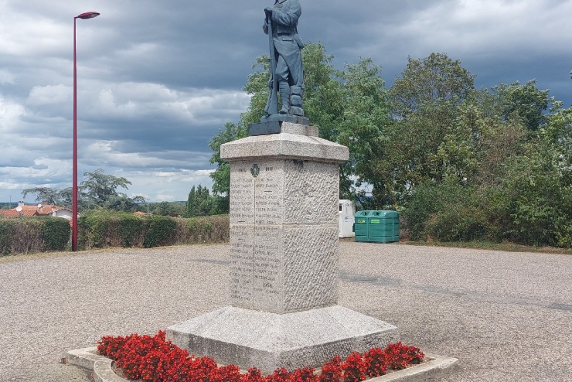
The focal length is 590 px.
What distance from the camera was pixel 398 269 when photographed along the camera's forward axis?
1535 cm

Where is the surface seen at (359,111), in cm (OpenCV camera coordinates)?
(372, -400, 2977)

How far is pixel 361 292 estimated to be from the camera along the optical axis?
1138 cm

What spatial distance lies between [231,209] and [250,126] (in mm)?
930

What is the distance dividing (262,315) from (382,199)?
2471 cm

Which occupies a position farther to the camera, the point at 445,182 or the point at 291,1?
the point at 445,182

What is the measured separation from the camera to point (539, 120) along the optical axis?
143 ft

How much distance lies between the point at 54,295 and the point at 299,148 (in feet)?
23.6

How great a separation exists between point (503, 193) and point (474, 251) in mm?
3302

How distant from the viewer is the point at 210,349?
586cm

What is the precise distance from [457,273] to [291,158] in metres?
10.0

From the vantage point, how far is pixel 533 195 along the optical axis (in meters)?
21.8

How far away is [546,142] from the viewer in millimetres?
23188

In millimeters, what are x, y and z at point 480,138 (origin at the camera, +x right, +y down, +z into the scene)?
(9586, -2613, 29271)

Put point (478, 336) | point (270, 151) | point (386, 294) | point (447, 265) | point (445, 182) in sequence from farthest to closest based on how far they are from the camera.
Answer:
point (445, 182) > point (447, 265) > point (386, 294) > point (478, 336) > point (270, 151)

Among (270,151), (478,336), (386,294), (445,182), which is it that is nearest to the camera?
(270,151)

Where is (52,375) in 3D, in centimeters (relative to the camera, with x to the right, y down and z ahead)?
(-237, 187, 590)

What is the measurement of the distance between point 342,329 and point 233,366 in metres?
1.43

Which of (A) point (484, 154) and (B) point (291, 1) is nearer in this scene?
(B) point (291, 1)

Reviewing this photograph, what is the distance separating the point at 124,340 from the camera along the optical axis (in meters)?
6.28

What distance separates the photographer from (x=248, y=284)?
6109 millimetres

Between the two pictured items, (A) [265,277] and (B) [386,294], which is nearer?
(A) [265,277]

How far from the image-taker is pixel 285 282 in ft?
19.2
